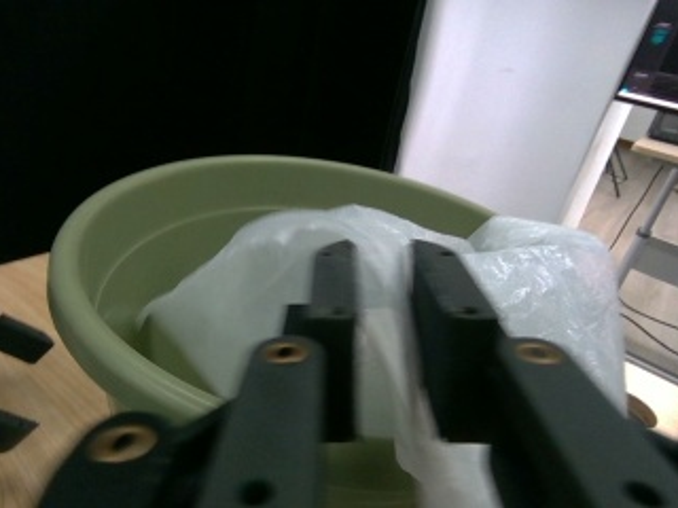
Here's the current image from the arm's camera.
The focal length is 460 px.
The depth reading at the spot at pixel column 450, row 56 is 1.737 metres.
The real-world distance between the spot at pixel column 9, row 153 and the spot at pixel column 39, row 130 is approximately 0.081 metres.
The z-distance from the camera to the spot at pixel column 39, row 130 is 1.049 metres.
